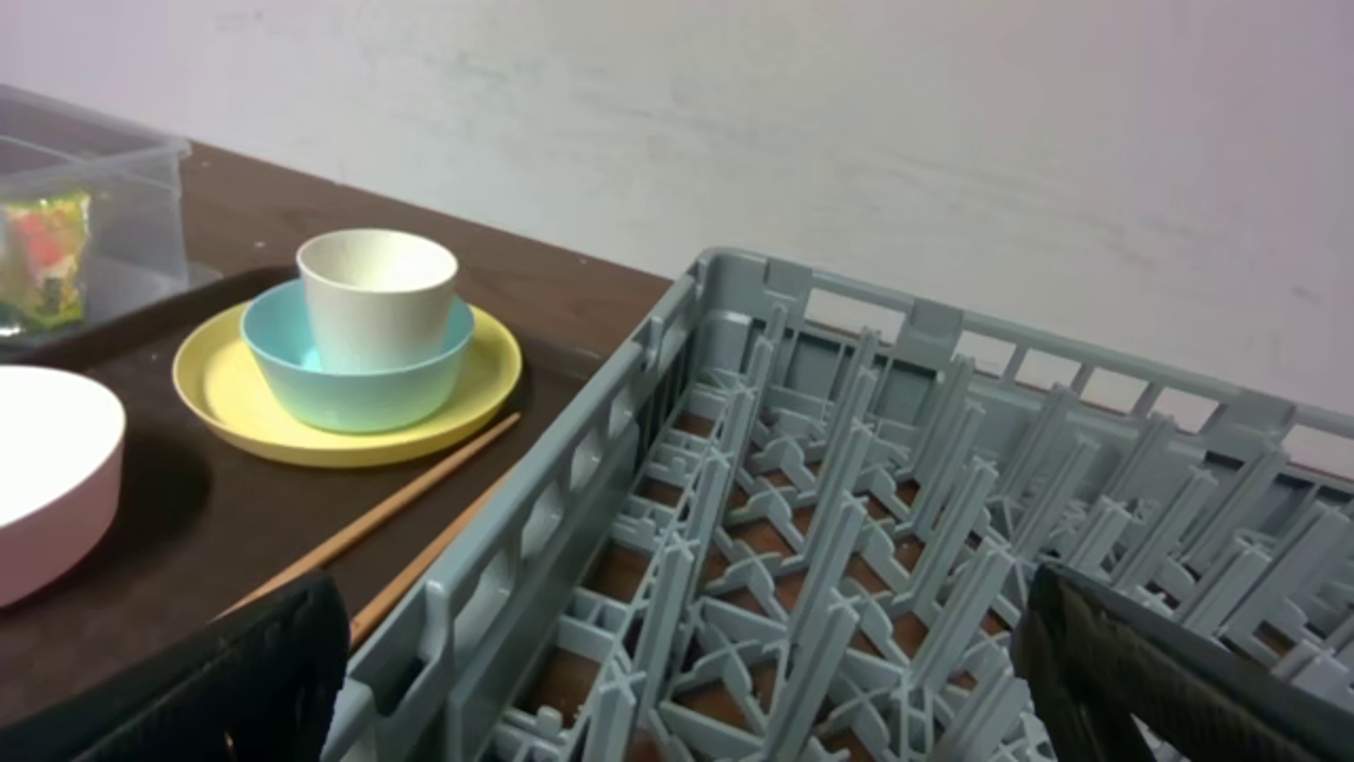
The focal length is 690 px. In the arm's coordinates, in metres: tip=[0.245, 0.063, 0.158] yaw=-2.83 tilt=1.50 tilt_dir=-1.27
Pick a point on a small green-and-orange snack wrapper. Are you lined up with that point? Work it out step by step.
Small green-and-orange snack wrapper: pixel (45, 223)
Going straight down, the gripper lands: below the image
Offset right in the image ≈ -0.323 m
Offset up in the image ≈ 0.287 m
Image right, in the arm's axes = (cos(yaw), sin(yaw)) = (cos(-2.83), sin(-2.83)) = (-0.952, -0.307)
Image up, in the arm's axes = (-sin(yaw), cos(yaw)) = (0.307, -0.952)
Move = offset right · image right + offset up · image up = -0.323 · (-0.952, -0.307) + 0.287 · (0.307, -0.952) = (0.396, -0.174) m
Goal = tip + move = (0.245, 0.063) + (0.396, -0.174) = (0.641, -0.111) m
Length of the move = √(0.396² + (-0.174)²) = 0.433 m
Lined up (within 0.02 m)? 0.433 ≥ 0.02, so no
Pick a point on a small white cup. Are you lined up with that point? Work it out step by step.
Small white cup: pixel (373, 337)
Going straight down, the gripper lands: below the image
Offset right in the image ≈ -0.137 m
Offset up in the image ≈ 0.241 m
Image right, in the arm's axes = (cos(yaw), sin(yaw)) = (cos(-2.83), sin(-2.83)) = (-0.952, -0.307)
Image up, in the arm's axes = (-sin(yaw), cos(yaw)) = (0.307, -0.952)
Move = offset right · image right + offset up · image up = -0.137 · (-0.952, -0.307) + 0.241 · (0.307, -0.952) = (0.204, -0.187) m
Goal = tip + move = (0.245, 0.063) + (0.204, -0.187) = (0.449, -0.124) m
Length of the move = √(0.204² + (-0.187)²) = 0.277 m
Lined up (within 0.02 m)? 0.277 ≥ 0.02, so no
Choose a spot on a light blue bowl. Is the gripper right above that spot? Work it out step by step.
Light blue bowl: pixel (360, 403)
Going straight down, the gripper lands: below the image
Offset right in the image ≈ -0.142 m
Offset up in the image ≈ 0.233 m
Image right, in the arm's axes = (cos(yaw), sin(yaw)) = (cos(-2.83), sin(-2.83)) = (-0.952, -0.307)
Image up, in the arm's axes = (-sin(yaw), cos(yaw)) = (0.307, -0.952)
Move = offset right · image right + offset up · image up = -0.142 · (-0.952, -0.307) + 0.233 · (0.307, -0.952) = (0.207, -0.178) m
Goal = tip + move = (0.245, 0.063) + (0.207, -0.178) = (0.452, -0.115) m
Length of the move = √(0.207² + (-0.178)²) = 0.273 m
Lined up (within 0.02 m)? 0.273 ≥ 0.02, so no
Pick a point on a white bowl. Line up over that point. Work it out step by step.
White bowl: pixel (64, 420)
Going straight down, the gripper lands: below the image
Offset right in the image ≈ -0.249 m
Offset up in the image ≈ 0.183 m
Image right, in the arm's axes = (cos(yaw), sin(yaw)) = (cos(-2.83), sin(-2.83)) = (-0.952, -0.307)
Image up, in the arm's axes = (-sin(yaw), cos(yaw)) = (0.307, -0.952)
Move = offset right · image right + offset up · image up = -0.249 · (-0.952, -0.307) + 0.183 · (0.307, -0.952) = (0.293, -0.098) m
Goal = tip + move = (0.245, 0.063) + (0.293, -0.098) = (0.538, -0.035) m
Length of the move = √(0.293² + (-0.098)²) = 0.309 m
Lined up to begin with (within 0.02 m)? 0.309 ≥ 0.02, so no
